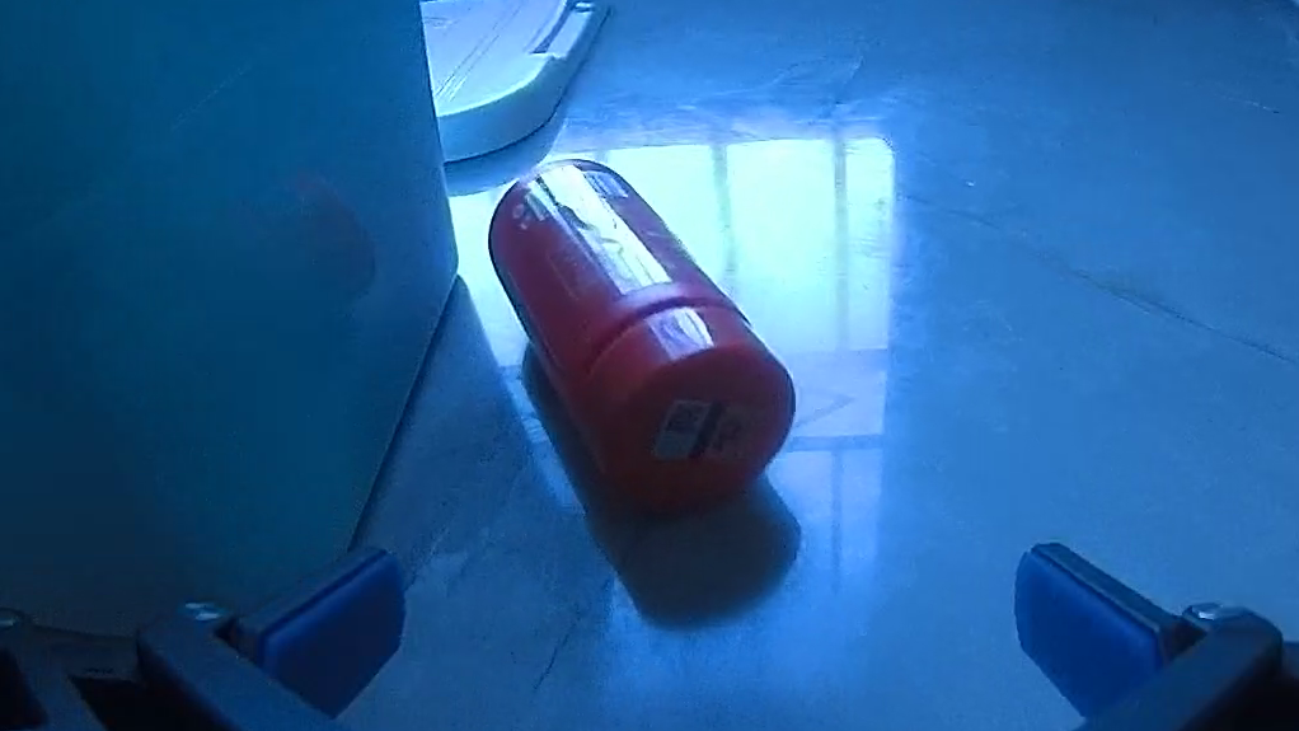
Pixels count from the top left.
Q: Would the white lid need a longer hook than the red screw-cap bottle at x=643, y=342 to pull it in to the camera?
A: Yes
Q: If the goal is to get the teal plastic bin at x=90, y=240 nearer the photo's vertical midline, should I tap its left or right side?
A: Left
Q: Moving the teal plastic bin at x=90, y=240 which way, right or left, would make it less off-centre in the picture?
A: Right
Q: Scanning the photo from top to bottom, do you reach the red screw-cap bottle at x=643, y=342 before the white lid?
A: No
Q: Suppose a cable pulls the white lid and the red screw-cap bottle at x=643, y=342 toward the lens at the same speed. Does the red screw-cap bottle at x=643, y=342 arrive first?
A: Yes
